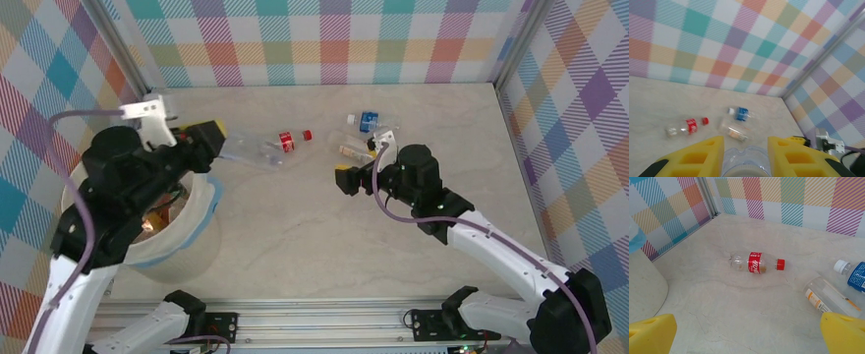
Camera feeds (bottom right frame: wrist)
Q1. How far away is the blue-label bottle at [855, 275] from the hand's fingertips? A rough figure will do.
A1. 31 centimeters, roughly.

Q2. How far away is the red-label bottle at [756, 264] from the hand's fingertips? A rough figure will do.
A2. 30 centimeters, roughly.

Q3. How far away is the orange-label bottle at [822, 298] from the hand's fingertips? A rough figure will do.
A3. 26 centimeters, roughly.

